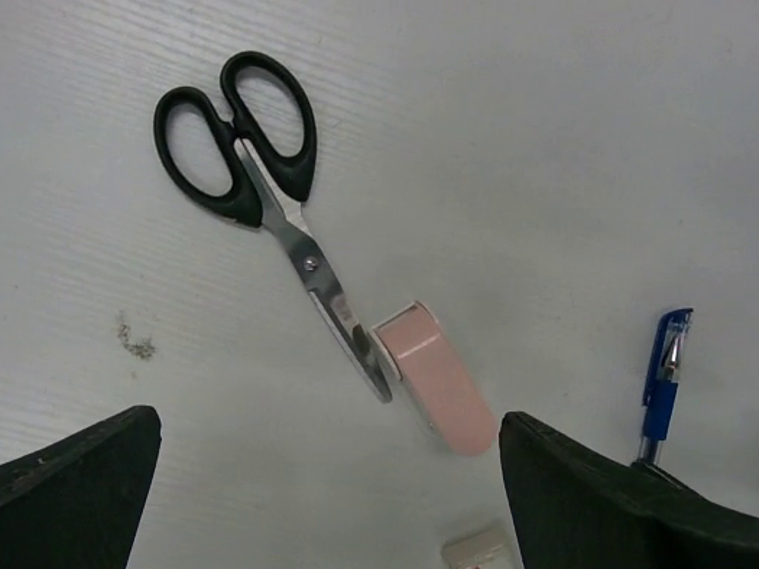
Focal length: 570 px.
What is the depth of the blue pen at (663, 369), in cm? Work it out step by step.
Actual size: about 7.8 cm
Endpoints: (645, 464), (676, 309)
Apparent size = sqrt((676 - 645)^2 + (464 - 309)^2) = 158 px
Depth = focal length * actual size / apparent size = 570 * 7.8 / 158 = 28.1 cm
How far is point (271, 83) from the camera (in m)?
0.232
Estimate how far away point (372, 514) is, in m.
0.266
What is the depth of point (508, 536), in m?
0.278
